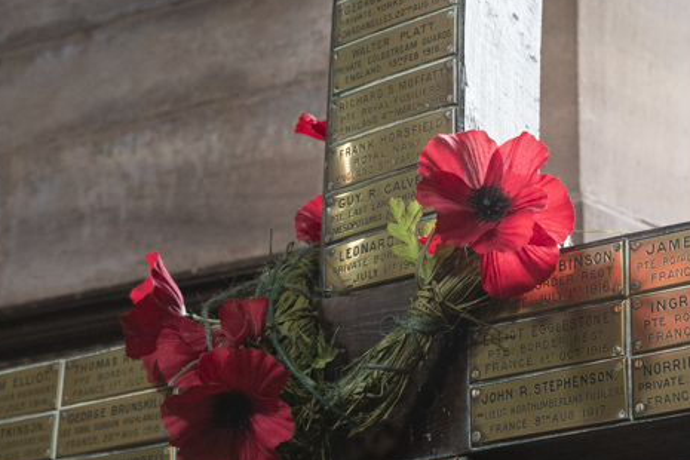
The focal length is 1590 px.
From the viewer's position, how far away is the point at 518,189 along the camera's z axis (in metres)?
1.88

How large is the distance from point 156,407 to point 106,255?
1.38m

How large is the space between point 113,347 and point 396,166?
0.53 metres

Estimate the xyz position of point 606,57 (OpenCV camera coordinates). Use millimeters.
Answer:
(516, -342, 3115)

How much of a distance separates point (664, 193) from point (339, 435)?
133cm

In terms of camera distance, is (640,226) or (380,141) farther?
(640,226)

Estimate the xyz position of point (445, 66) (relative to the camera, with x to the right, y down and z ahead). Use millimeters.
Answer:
(132, -214, 2071)

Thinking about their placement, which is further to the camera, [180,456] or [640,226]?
[640,226]

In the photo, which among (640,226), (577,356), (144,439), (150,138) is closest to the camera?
(577,356)

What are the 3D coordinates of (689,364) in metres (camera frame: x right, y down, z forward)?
(0.38, 0.15, 1.75)

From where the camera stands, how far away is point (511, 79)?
2147mm

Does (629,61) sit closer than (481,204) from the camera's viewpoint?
No

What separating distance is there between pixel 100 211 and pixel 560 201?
189 cm

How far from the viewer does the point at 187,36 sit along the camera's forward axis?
3.65 metres

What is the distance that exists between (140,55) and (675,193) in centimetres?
131

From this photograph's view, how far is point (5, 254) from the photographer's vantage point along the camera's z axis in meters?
3.73

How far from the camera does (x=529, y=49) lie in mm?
2196

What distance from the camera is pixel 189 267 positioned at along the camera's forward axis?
11.1 feet

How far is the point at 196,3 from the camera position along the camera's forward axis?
368 centimetres

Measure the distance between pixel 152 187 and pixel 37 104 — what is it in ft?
1.55

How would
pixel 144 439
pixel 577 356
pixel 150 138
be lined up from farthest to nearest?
pixel 150 138 → pixel 144 439 → pixel 577 356

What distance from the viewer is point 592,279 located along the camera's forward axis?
187 centimetres

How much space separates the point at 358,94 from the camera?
2.18 m
